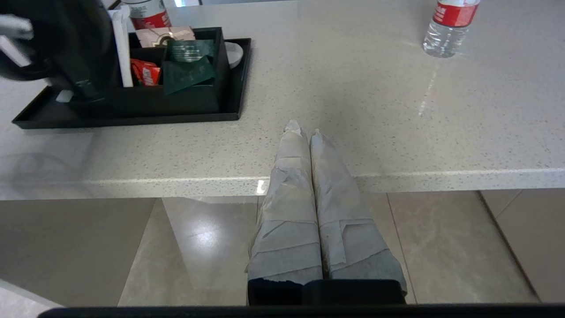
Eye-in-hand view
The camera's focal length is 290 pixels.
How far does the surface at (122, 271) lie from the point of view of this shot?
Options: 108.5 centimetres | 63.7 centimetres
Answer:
108.5 centimetres
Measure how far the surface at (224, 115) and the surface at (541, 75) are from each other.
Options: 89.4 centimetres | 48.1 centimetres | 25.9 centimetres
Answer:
48.1 centimetres
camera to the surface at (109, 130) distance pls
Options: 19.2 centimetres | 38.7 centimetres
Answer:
38.7 centimetres
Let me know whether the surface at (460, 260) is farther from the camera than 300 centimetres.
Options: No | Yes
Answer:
No
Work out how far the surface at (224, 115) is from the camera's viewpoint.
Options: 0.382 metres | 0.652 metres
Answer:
0.382 metres
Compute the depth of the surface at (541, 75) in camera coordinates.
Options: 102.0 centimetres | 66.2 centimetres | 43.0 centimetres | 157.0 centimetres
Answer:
43.0 centimetres
